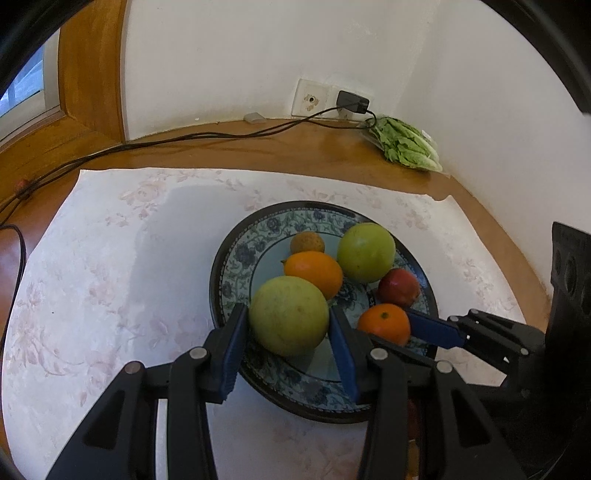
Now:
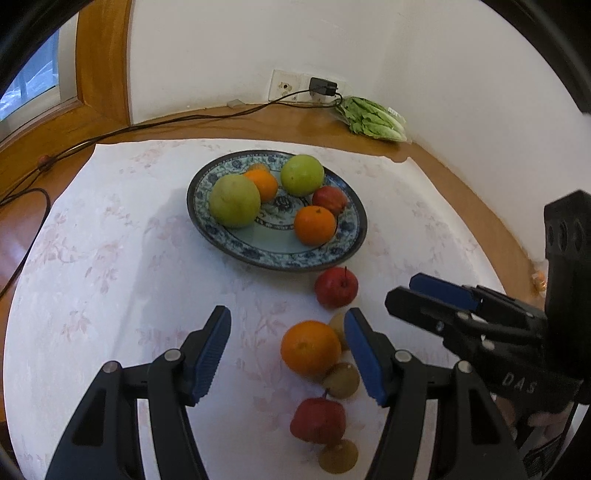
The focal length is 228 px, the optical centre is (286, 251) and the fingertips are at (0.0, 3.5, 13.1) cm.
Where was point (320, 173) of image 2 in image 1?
[391, 250]
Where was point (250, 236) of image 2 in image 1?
[308, 362]
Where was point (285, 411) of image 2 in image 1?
out of view
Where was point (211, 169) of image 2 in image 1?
[240, 237]
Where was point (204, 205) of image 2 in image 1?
[236, 309]
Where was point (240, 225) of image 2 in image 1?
[298, 354]
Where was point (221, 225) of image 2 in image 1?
[269, 351]
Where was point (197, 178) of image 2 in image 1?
[221, 257]
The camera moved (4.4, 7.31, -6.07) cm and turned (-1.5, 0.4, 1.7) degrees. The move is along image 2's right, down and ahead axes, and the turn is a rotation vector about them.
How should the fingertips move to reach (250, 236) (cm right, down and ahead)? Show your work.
In image 1: (308, 362)
Lens distortion: small
Corrected for the turn = (308, 362) rotated by (1.5, -0.4, -1.7) degrees = (309, 354)
Disparity in y = 354 - 236 = 118 px
Pixels from centre = 354 - 251 = 103 px
Depth = (focal length · move down - pixels from centre · move ahead) / disparity = (228 · 7.31 - 103 · (-6.07)) / 118 = (1666.68 - (-625.21)) / 118 = 2291.89 / 118 = 19.4 cm
Right of the camera = (x - centre x) · depth / focal length = (250 - 286) · 19.4 / 228 = -3.1 cm
Down from the camera = (y - centre y) · depth / focal length = (236 - 251) · 19.4 / 228 = -1.3 cm
From the fingertips = (right, down, depth) - fingertips = (-3.1, -1.3, 19.4) - (0.0, 3.5, 13.1) = (-3.1, -4.8, 6.3) cm
Between the fingers? no
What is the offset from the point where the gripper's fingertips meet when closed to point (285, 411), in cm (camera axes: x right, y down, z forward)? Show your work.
In image 1: out of view, so can't triangulate
Estimated depth ≈ 11.5 cm
Right of the camera ≈ 0.0 cm
Down from the camera ≈ 9.9 cm
From the fingertips = (right, down, depth) - fingertips = (0.0, 9.9, 11.5) - (0.0, 3.5, 13.1) = (0.0, 6.4, -1.6) cm
Between the fingers? no
